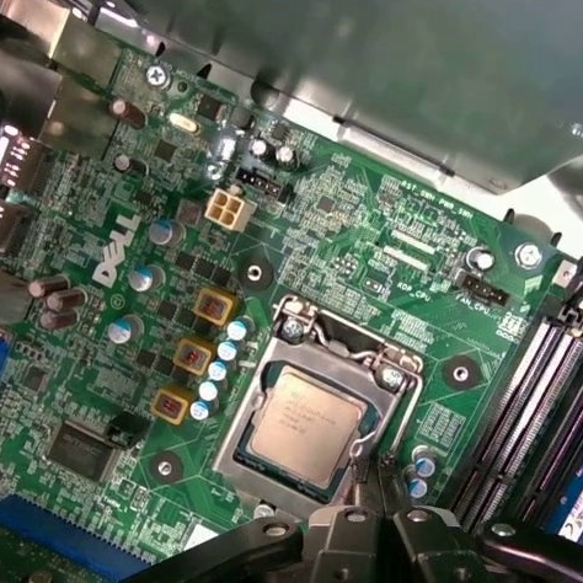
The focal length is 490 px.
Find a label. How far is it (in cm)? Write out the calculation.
Pixel: (115, 253)
Opposite edges: (101, 285), (129, 219)
Size in the image = sqrt((129 - 101)**2 + (285 - 219)**2) = 72 px
Physical size ~ 2.5 cm
Distance = focal length * physical size / size in the image = 490 * 2.5 / 72 = 17.0 cm
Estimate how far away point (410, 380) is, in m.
0.156
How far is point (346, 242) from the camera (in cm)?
15.9
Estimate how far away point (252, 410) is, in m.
0.159
